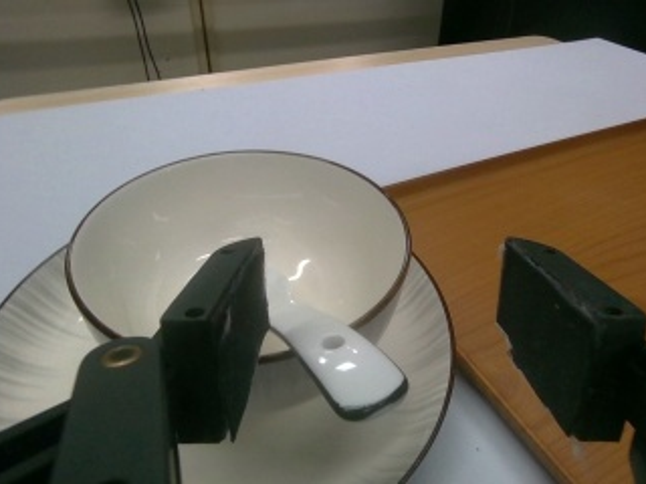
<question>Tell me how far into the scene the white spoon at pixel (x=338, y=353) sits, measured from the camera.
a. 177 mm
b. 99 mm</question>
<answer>b.</answer>
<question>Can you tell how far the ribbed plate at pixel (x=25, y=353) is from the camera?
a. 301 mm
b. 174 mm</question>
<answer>b.</answer>
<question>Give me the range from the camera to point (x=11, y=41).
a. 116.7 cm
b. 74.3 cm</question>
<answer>a.</answer>
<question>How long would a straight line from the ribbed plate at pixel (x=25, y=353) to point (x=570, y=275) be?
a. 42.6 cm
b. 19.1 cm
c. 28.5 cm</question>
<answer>b.</answer>
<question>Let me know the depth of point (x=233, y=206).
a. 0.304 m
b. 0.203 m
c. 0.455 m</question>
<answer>b.</answer>
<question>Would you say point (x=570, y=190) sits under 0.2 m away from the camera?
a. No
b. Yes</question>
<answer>a.</answer>
